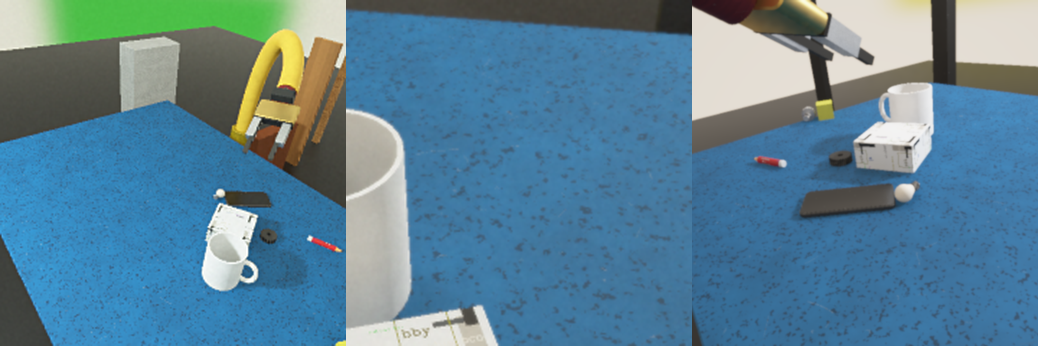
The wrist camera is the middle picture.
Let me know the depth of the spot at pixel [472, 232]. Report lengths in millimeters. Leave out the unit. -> 500
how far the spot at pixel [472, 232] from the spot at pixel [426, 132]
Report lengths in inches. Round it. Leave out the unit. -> 5
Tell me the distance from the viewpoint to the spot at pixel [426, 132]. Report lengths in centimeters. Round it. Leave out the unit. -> 59
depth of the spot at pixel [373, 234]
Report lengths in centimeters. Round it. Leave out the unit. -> 39
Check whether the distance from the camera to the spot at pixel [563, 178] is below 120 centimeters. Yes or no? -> yes
